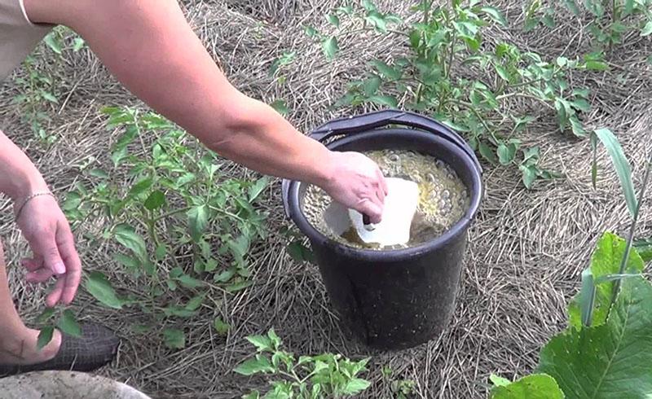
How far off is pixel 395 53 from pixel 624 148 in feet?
2.80

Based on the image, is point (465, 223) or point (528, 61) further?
point (528, 61)

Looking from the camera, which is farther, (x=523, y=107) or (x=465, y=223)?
(x=523, y=107)

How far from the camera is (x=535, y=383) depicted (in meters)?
1.24

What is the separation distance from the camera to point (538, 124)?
2.60 meters

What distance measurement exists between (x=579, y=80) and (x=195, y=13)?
4.86 ft

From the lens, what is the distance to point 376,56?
2797 millimetres

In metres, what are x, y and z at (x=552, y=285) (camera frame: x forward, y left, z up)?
(2.20, -0.64, -0.24)

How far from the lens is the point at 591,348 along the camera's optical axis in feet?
4.38

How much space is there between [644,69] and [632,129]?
29cm

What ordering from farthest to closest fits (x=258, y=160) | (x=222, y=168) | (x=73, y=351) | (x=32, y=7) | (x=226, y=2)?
(x=226, y=2) → (x=222, y=168) → (x=73, y=351) → (x=258, y=160) → (x=32, y=7)

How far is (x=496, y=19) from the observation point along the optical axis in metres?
2.28

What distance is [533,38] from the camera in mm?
2859

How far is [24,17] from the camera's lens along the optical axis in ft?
4.03

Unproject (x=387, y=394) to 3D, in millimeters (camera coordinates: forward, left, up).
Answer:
(2010, -160, -507)

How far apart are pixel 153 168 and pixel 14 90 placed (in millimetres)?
1254

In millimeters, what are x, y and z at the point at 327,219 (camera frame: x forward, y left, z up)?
(1843, -3, -48)

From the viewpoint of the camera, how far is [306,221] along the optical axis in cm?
174

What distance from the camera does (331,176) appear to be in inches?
59.5

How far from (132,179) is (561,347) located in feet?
5.06

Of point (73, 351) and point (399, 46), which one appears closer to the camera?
point (73, 351)

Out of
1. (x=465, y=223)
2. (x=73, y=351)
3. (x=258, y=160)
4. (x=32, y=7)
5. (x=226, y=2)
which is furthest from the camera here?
(x=226, y=2)

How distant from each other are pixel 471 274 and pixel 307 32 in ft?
2.84
